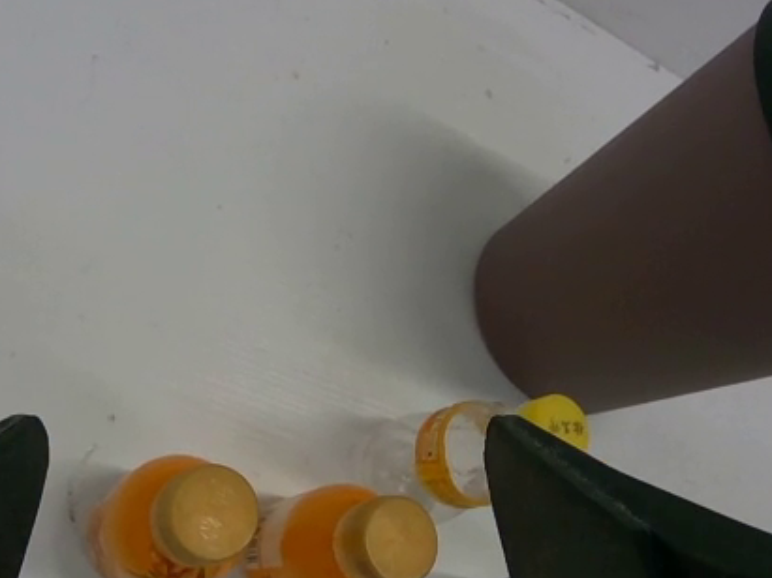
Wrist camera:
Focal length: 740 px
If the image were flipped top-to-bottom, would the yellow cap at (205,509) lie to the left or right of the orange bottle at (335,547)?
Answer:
left
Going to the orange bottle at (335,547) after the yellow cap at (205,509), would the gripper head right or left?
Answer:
right
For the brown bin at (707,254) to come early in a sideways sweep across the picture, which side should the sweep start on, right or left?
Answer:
right
